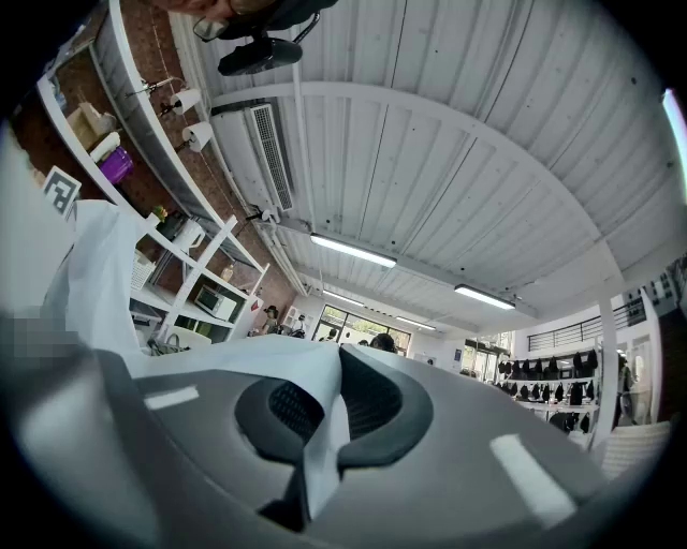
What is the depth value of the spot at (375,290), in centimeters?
404.5cm.
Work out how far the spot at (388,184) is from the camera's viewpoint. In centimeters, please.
153.4cm.
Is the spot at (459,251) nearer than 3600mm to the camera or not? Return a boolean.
True
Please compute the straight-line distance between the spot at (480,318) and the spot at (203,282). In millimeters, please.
5741mm.
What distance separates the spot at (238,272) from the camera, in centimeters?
256.2cm.
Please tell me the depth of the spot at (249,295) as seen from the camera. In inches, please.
79.8in.
